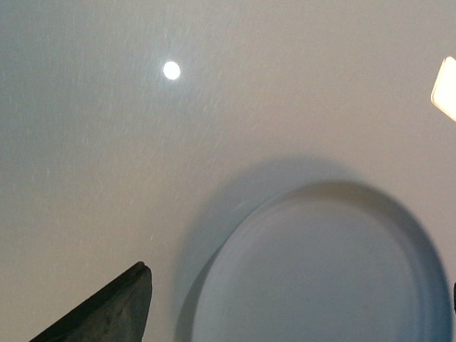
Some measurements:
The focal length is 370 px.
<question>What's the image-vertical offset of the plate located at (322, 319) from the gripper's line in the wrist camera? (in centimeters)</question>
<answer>Down: 13.2 centimetres.</answer>
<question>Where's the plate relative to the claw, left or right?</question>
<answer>Right.</answer>
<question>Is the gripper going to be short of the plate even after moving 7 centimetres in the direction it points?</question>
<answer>Yes.</answer>
